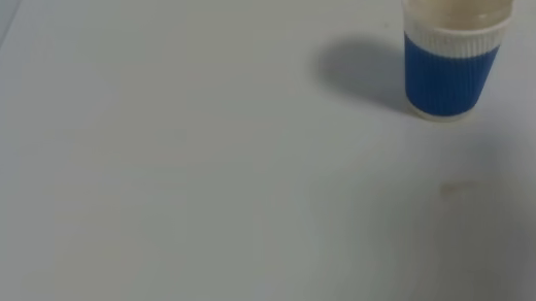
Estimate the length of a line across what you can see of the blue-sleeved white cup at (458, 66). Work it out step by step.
Actual size ≈ 5.9 cm
Endpoints: (405, 60), (489, 71)
Size in pixels = √((489 - 405)² + (71 - 60)²) = 85 px
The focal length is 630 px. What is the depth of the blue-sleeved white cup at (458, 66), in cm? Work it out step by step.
Depth = focal length × actual size / size in pixels = 630 × 5.9 / 85 = 43.7 cm
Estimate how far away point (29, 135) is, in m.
0.498
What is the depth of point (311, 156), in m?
0.470
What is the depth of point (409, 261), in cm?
41.2
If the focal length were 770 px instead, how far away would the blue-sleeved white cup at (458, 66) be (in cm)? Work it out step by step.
Depth = focal length × actual size / size in pixels = 770 × 5.9 / 85 = 53.4 cm
